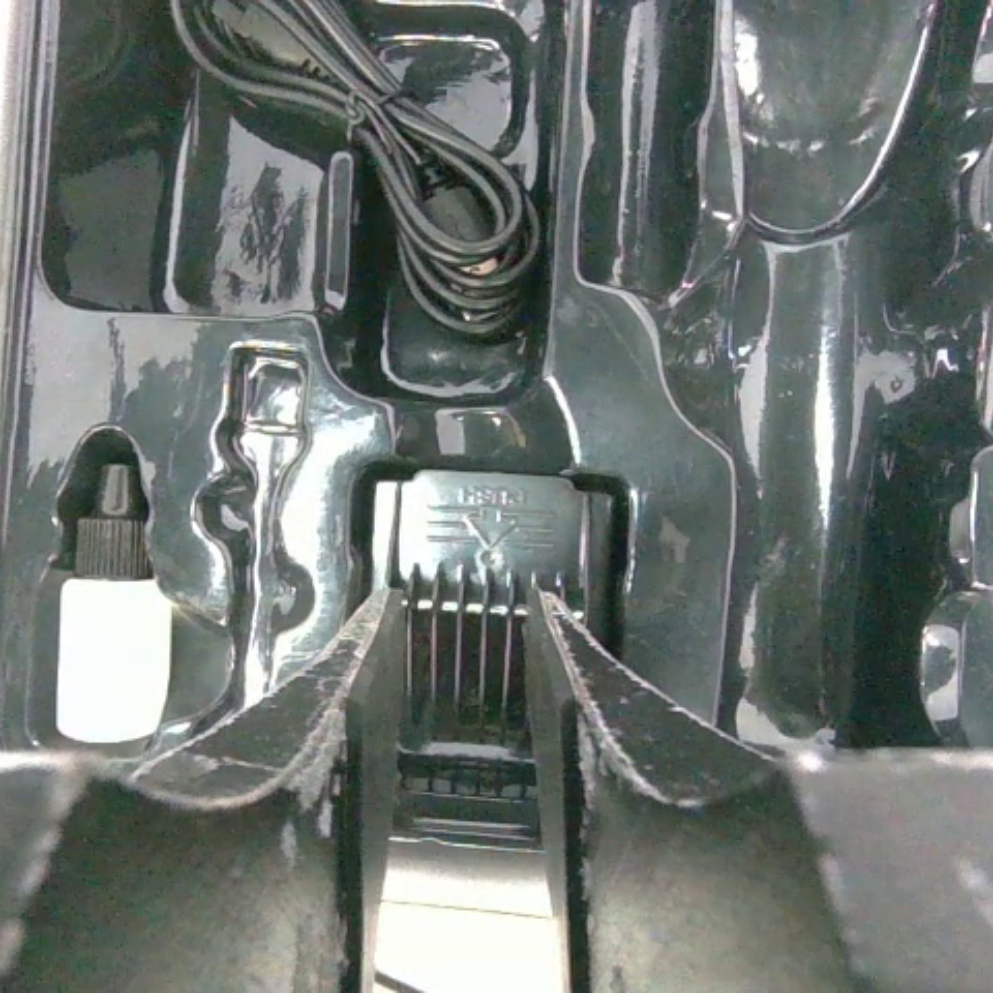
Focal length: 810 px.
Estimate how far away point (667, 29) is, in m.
0.155
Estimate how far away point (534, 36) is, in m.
0.182
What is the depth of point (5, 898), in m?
0.034
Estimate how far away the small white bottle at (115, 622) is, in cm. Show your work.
Real size ~ 5.4 cm
Edges: (110, 744), (123, 463)
Apparent size = sqrt((123 - 110)**2 + (744 - 463)**2) = 281 px
Depth = focal length * real size / apparent size = 810 * 5.4 / 281 = 15.6 cm
